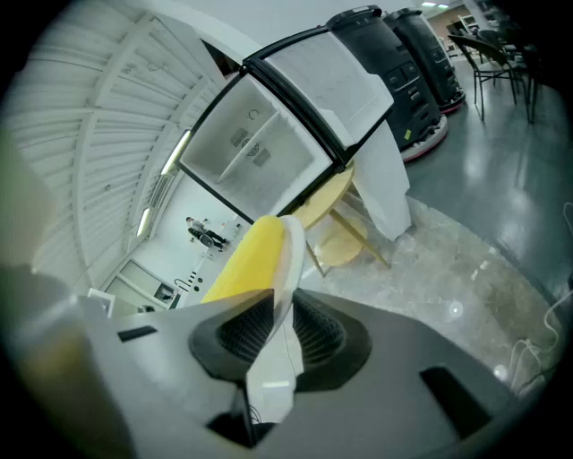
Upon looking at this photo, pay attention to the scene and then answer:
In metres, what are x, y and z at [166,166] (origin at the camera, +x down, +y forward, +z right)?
(-1.433, 2.447, -2.875)

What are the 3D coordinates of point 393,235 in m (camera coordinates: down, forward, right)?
(0.064, 0.800, 0.739)

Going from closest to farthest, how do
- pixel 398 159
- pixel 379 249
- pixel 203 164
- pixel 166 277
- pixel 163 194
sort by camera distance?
pixel 203 164 < pixel 398 159 < pixel 379 249 < pixel 163 194 < pixel 166 277

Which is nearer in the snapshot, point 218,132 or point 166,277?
point 218,132

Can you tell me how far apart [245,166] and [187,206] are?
4054 millimetres

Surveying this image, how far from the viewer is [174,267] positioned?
157.15 inches

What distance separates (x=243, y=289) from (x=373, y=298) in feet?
3.05

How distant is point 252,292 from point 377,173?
74.3 cm

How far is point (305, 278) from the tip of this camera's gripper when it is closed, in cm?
121.7

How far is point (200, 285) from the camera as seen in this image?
2113 mm

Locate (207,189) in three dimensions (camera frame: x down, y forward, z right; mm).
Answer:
(-138, 459, -301)

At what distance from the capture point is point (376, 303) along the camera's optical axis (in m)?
0.68

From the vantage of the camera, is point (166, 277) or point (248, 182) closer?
point (248, 182)

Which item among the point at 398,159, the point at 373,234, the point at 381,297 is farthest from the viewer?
the point at 373,234

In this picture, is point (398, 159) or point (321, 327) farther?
point (398, 159)

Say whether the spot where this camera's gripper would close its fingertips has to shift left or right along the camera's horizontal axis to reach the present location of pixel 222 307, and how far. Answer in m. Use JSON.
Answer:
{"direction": "left", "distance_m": 0.031}

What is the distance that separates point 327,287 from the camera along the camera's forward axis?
100.7cm

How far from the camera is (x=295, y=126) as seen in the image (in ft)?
1.41

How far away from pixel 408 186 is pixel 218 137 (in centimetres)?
105.3

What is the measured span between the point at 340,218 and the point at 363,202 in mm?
433

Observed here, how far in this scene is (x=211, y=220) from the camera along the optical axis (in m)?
3.81

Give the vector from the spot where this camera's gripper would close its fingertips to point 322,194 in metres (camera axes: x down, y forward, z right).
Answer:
(-0.170, 0.373, 0.137)

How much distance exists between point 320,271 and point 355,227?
0.45m

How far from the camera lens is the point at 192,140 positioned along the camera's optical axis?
0.36 metres

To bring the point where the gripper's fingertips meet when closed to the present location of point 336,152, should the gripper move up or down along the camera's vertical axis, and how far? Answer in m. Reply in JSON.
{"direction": "up", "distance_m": 0.298}

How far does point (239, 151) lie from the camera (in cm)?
58.2

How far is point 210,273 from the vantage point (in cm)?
244.4
